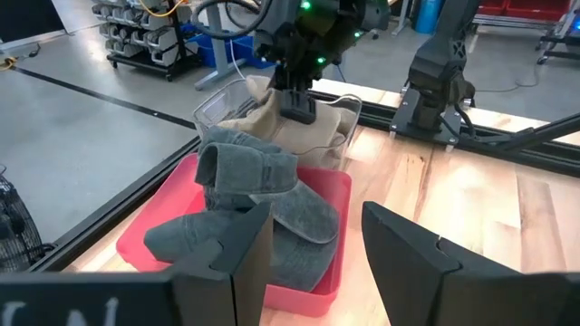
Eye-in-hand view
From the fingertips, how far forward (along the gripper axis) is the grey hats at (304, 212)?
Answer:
~19.7 centimetres
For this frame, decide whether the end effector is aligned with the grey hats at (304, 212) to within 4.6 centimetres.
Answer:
no
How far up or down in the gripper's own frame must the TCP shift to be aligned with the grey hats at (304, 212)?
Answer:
10.7 centimetres down
